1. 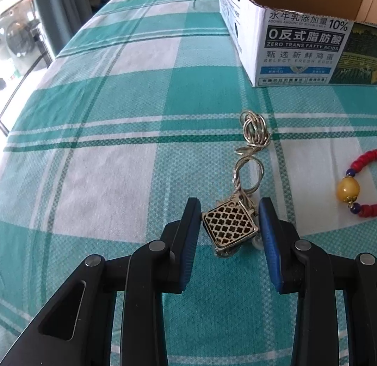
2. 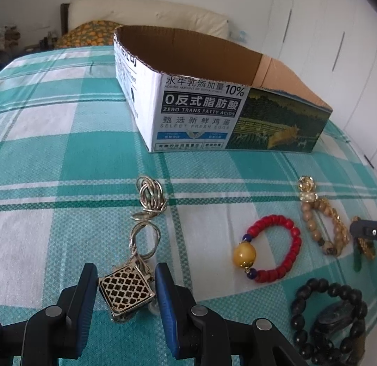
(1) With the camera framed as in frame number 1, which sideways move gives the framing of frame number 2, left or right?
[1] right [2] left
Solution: 1
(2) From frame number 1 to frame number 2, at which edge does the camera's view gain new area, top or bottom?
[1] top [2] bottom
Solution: 1
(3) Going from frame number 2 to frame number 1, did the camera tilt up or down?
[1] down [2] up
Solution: 1
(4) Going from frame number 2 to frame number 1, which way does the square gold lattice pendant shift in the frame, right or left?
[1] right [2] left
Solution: 1
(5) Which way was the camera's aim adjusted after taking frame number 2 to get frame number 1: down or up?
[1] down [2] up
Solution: 1
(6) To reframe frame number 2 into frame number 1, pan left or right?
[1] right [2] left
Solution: 2
